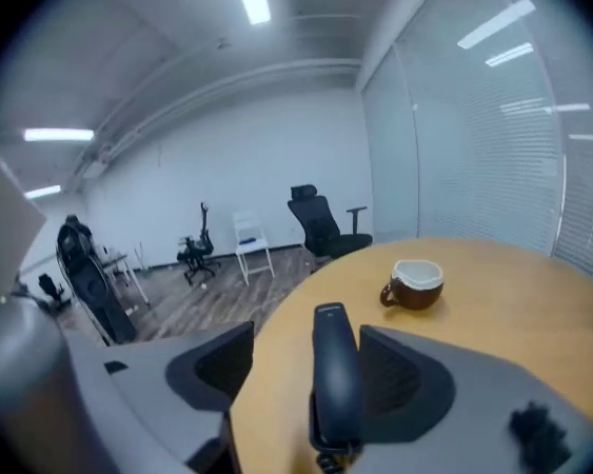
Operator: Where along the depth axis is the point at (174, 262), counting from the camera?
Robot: I'd estimate 299.8 cm.
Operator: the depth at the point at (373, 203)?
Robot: Roughly 222.2 cm.
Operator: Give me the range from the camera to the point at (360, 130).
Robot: Maybe 204.2 cm.
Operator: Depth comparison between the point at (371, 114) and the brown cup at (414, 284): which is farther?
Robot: Farther: the point at (371, 114)
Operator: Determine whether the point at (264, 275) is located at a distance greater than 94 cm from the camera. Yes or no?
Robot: Yes.
